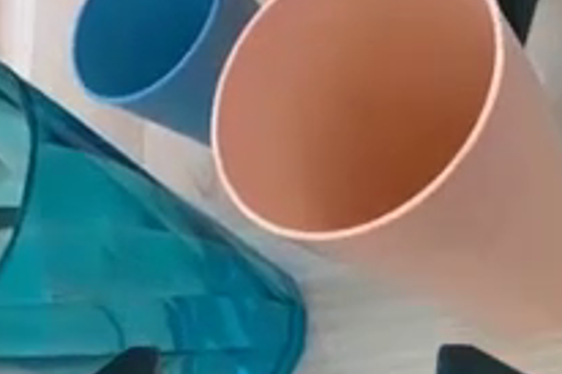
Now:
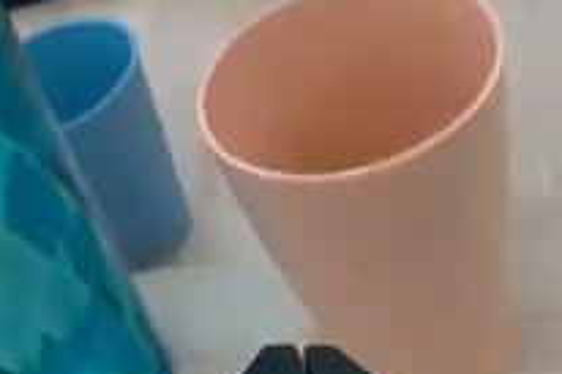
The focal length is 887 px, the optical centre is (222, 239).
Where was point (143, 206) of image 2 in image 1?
hidden
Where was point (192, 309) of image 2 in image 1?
hidden
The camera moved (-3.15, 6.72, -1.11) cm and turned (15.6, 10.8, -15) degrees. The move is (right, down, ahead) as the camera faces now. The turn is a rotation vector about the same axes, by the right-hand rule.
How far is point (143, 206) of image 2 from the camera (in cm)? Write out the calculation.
In image 1: hidden, so can't triangulate
Depth: about 40.5 cm
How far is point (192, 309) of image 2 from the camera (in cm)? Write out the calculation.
In image 1: hidden, so can't triangulate
Depth: about 35.5 cm
